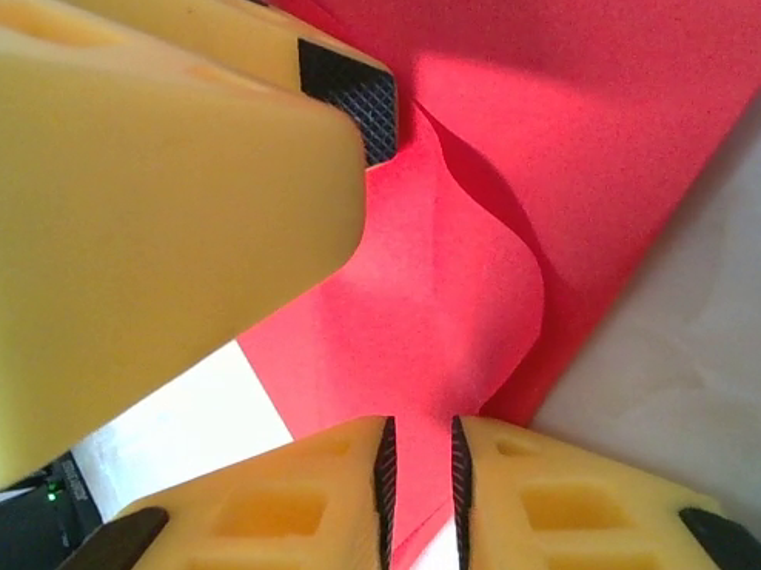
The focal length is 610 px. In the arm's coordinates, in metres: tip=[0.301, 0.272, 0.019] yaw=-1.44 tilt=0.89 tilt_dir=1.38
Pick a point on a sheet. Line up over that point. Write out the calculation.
Sheet: at (623, 25)
Where the gripper would land: (469, 424)
Gap right in the image: about 0.024 m
Gap up in the image: about 0.060 m
Image right, in the arm's axes = (cos(yaw), sin(yaw)) = (cos(-1.44), sin(-1.44)) = (0.130, -0.991)
Image up, in the arm's axes = (-sin(yaw), cos(yaw)) = (0.991, 0.130)
Move = gap right * image right + gap up * image up = 0.024 * (0.130, -0.991) + 0.060 * (0.991, 0.130) = (0.063, -0.016) m
Goal = tip + move = (0.301, 0.272) + (0.063, -0.016) = (0.364, 0.256) m
Distance to move = sqrt(0.063^2 + (-0.016)^2) = 0.065 m
Lined up to begin with (within 0.02 m)? 0.065 >= 0.02, so no
